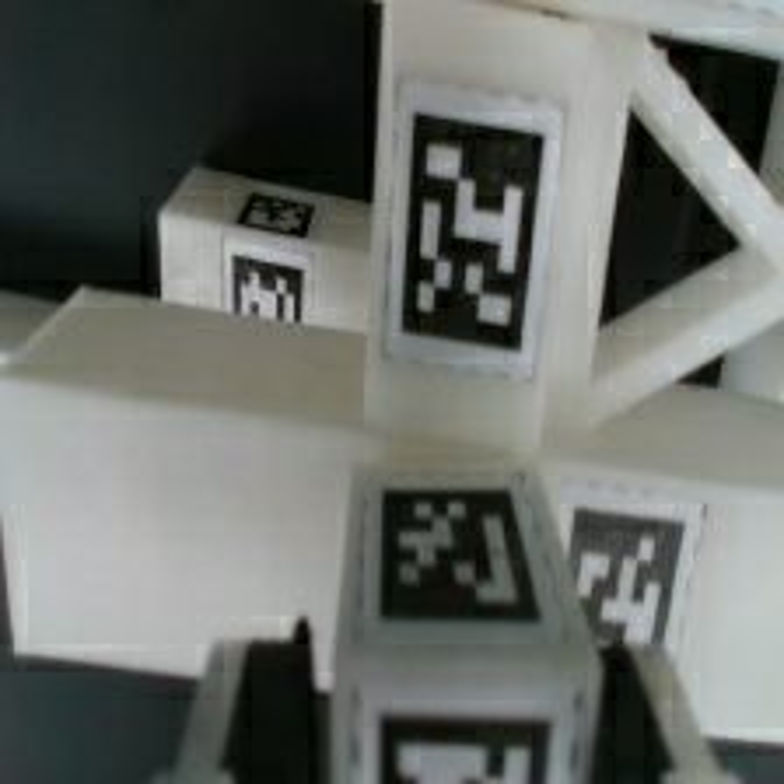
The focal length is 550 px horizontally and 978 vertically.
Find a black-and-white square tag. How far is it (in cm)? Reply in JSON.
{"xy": [474, 183], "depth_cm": 8.7}
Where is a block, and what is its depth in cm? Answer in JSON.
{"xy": [463, 652], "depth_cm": 6.5}
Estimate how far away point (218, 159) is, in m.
0.182
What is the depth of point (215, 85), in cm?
17.7
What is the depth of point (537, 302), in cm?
9.1
